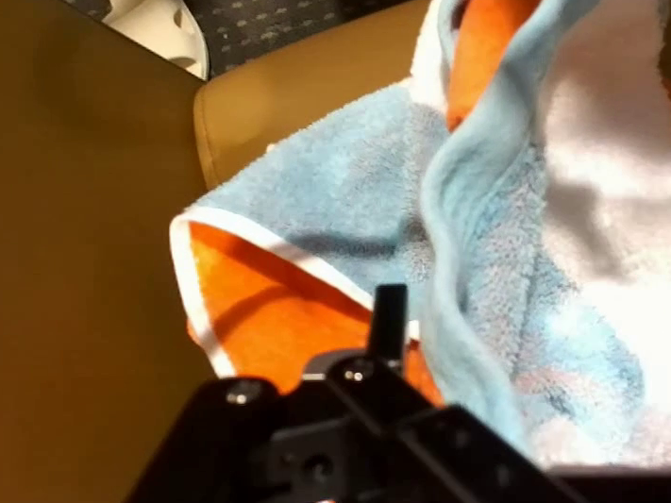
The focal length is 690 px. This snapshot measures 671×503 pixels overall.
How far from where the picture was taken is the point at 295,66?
15.90 inches

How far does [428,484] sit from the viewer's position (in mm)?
87

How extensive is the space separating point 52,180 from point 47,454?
0.347 feet

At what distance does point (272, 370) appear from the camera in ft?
0.86

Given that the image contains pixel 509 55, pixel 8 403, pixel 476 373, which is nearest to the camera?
pixel 476 373

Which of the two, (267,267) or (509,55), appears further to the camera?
(267,267)

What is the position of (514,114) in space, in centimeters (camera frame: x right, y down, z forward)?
(4.7, -3.6, 17.8)

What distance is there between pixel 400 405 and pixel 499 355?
0.08 meters

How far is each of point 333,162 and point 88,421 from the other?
0.14 metres

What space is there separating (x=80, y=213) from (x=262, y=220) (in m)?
0.08

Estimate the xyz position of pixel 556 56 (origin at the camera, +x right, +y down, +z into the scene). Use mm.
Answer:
(70, -62, 212)

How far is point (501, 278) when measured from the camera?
185mm

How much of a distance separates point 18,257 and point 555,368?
190 millimetres

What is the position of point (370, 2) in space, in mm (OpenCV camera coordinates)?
(45, -310, 866)

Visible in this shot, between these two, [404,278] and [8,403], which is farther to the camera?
[404,278]

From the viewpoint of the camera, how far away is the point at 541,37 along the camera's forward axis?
7.39 inches

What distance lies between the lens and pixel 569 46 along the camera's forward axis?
0.701 feet

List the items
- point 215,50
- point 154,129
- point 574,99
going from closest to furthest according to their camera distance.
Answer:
point 574,99 < point 154,129 < point 215,50

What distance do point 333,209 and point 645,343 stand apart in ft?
0.45

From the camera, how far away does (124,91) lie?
14.33 inches

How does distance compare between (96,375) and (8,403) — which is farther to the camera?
(96,375)

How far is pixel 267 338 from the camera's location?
0.887ft

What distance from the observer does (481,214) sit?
18.3 cm
